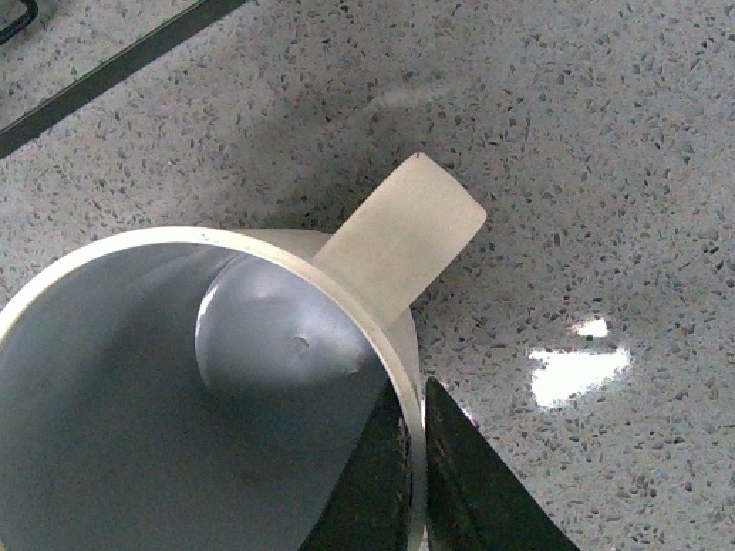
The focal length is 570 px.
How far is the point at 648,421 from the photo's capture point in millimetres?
176

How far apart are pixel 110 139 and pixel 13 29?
48 millimetres

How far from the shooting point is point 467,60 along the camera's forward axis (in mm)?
175

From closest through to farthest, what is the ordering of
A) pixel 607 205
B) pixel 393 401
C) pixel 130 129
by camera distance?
1. pixel 393 401
2. pixel 607 205
3. pixel 130 129

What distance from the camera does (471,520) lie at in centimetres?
6.8

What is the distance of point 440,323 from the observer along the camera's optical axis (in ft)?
0.599

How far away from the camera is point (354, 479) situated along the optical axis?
74mm

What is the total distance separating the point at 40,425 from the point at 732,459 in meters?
0.187

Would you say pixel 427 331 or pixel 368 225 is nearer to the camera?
pixel 368 225

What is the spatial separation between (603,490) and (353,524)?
0.464 feet

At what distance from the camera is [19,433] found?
0.103 metres

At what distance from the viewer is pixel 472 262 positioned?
0.589 ft

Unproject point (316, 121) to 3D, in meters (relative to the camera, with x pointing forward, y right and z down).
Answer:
(0.183, -0.017, -0.050)

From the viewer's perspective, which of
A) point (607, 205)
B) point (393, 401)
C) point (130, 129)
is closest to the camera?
point (393, 401)

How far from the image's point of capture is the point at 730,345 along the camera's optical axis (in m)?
0.170

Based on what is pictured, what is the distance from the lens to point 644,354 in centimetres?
17.4

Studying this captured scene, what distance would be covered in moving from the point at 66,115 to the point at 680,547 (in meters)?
0.248

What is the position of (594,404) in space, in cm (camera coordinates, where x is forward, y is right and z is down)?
(17.8, 7.0, 4.0)

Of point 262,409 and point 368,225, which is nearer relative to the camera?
point 368,225

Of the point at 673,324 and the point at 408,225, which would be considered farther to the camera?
the point at 673,324

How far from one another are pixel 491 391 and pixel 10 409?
0.436 ft

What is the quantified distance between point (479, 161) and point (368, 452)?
12.0 cm

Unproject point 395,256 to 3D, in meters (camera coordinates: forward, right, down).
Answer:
(0.100, 0.005, -0.003)
